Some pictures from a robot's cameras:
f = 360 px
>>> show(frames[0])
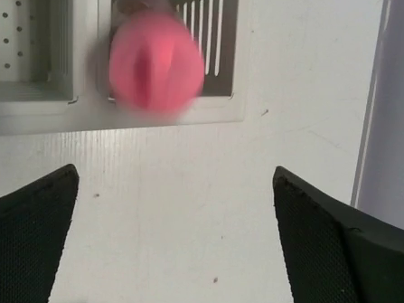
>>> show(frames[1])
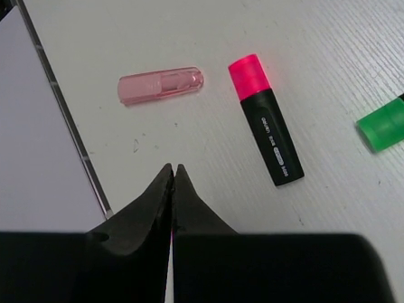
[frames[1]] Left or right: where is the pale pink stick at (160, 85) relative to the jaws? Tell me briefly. Should be left.
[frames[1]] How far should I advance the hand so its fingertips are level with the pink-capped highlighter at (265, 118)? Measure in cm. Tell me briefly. 10 centimetres or so.
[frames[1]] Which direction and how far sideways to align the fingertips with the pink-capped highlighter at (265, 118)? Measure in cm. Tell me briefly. Probably 7 centimetres to the right.
